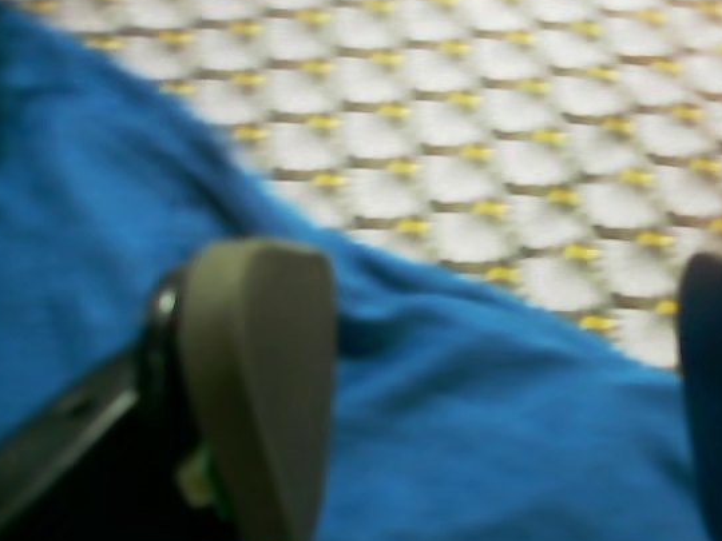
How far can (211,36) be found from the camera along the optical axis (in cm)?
32.5

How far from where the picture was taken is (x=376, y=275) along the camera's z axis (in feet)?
0.838

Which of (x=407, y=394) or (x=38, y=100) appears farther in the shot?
(x=38, y=100)

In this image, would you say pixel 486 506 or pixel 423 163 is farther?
pixel 423 163

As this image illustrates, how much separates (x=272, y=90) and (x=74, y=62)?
0.074m

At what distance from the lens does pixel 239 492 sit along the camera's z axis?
86 millimetres

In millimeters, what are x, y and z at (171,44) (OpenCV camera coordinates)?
(-72, -89, 325)

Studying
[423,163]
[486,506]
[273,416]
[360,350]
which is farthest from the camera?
[423,163]

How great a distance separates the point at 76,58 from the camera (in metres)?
0.315

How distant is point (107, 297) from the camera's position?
0.869 ft

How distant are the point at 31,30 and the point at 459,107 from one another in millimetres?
169

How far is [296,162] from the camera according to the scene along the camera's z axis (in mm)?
289

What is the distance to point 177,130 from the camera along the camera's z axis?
0.295 m

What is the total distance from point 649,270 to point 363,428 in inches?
4.50

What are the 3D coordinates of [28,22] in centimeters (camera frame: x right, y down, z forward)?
(-12.6, -9.5, 32.9)

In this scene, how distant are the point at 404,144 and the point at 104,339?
0.411 ft

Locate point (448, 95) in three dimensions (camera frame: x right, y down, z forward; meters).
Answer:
(0.036, -0.068, 0.296)

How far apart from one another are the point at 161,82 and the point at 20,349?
0.388ft

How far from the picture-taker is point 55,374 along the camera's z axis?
0.824 ft

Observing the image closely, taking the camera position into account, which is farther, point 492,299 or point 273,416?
point 492,299

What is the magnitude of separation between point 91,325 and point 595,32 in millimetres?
222

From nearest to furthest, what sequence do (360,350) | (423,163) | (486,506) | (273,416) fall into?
(273,416) → (486,506) → (360,350) → (423,163)

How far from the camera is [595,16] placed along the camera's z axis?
307 mm
